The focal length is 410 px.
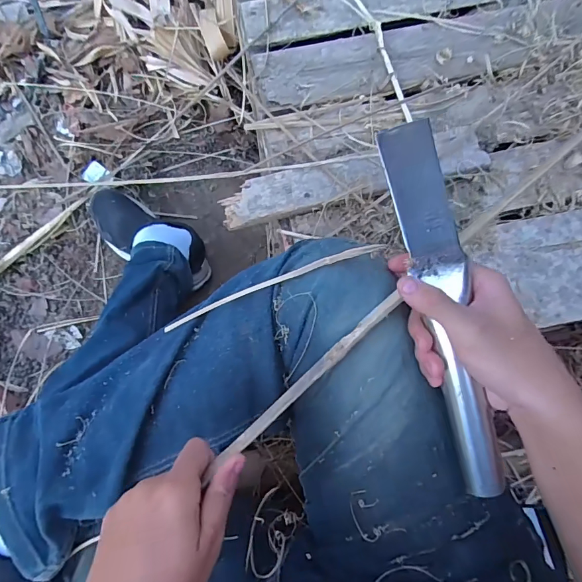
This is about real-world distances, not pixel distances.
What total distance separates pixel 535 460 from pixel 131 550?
267 mm

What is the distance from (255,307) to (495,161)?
1.157 feet

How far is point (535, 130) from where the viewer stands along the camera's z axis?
0.494 meters

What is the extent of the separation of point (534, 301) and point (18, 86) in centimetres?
102.9

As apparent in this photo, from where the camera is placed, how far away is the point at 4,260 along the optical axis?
76.8 cm

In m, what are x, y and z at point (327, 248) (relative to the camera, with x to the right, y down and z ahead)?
(0.029, -0.033, 0.328)

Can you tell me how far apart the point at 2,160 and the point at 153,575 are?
907 millimetres

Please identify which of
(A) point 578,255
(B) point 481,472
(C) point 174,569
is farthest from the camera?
(A) point 578,255

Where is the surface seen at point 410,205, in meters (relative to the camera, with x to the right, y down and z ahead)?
(0.082, -0.058, 0.282)

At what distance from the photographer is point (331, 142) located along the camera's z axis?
49.2 centimetres

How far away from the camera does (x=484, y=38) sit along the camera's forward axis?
52.8 cm

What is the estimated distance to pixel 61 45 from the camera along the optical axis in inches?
35.55

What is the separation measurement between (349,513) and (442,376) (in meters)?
0.152

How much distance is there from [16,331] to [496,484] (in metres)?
0.806

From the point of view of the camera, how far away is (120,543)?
249 millimetres

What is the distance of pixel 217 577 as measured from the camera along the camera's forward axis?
1.344 feet

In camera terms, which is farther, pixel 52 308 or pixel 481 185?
pixel 52 308

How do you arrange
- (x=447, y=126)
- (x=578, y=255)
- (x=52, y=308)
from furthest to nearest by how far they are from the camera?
1. (x=52, y=308)
2. (x=447, y=126)
3. (x=578, y=255)

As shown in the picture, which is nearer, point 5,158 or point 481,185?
point 481,185

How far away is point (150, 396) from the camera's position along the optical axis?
35.1cm

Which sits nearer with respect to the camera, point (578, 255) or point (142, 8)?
point (578, 255)

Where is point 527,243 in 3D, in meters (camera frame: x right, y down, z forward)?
(0.259, -0.052, 0.452)

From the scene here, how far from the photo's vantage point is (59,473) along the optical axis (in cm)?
37.1
